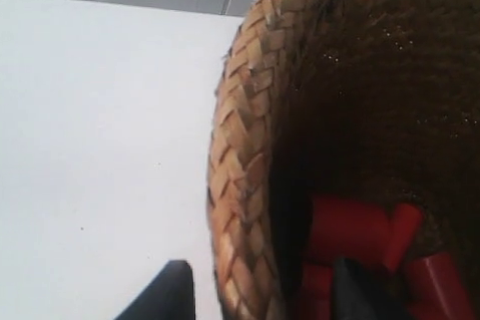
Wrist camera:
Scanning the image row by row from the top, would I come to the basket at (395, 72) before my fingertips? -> yes
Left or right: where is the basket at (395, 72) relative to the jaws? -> right
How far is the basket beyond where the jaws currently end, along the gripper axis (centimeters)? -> 15.8 centimeters
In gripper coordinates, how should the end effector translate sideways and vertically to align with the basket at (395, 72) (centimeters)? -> right by 7.0 centimeters, then up by 2.5 centimeters
